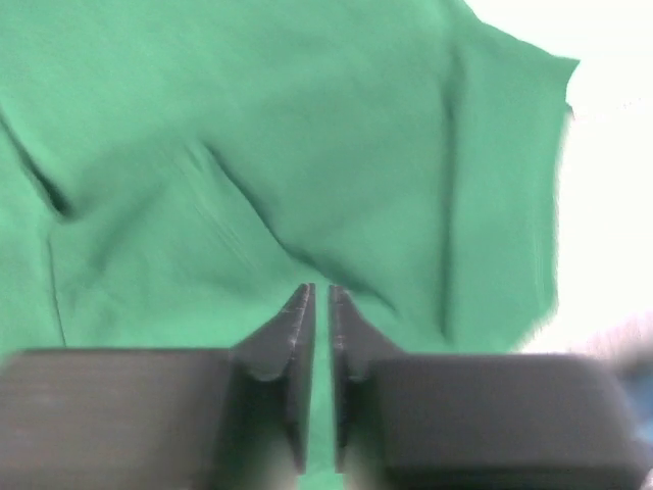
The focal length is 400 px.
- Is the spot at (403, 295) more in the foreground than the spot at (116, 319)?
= No
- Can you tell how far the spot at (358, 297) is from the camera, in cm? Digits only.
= 26.0
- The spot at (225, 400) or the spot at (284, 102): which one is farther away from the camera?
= spot at (284, 102)
